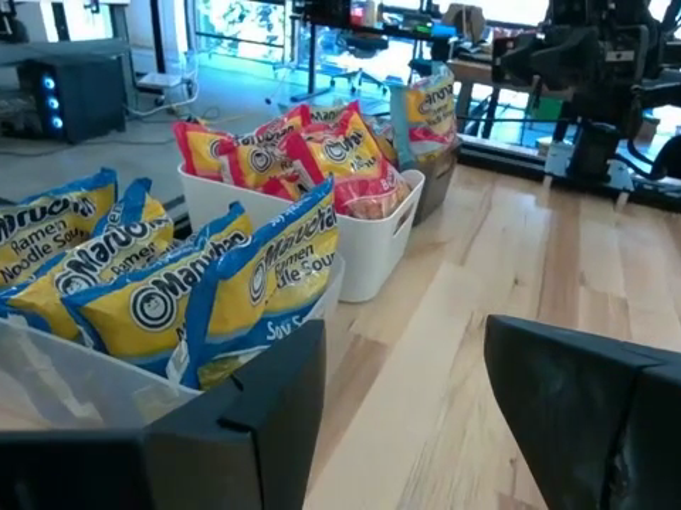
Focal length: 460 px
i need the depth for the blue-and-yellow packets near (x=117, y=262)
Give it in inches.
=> 10.1
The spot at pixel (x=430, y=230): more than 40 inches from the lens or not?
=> no
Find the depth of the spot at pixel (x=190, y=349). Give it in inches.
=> 7.6
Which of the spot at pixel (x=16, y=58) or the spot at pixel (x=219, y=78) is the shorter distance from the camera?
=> spot at pixel (x=16, y=58)
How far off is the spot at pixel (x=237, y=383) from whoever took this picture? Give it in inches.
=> 2.8
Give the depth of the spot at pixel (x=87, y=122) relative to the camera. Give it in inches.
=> 125.3
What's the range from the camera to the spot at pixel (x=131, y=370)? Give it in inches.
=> 7.9
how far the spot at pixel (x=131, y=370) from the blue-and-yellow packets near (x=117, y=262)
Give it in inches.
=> 3.1
